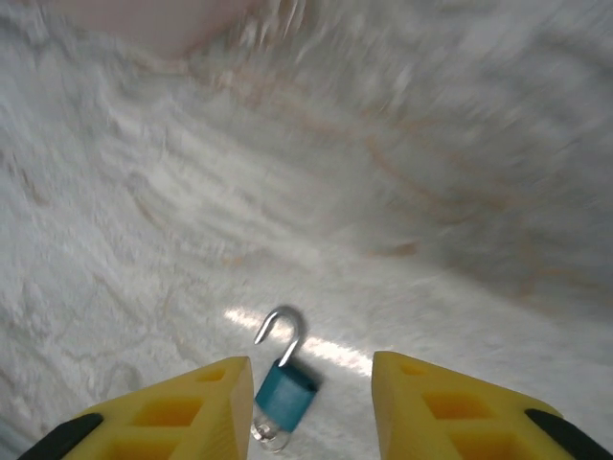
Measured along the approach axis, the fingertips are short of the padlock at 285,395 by 5 cm.
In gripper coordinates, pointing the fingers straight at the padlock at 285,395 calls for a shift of 1 cm to the left and 7 cm down.
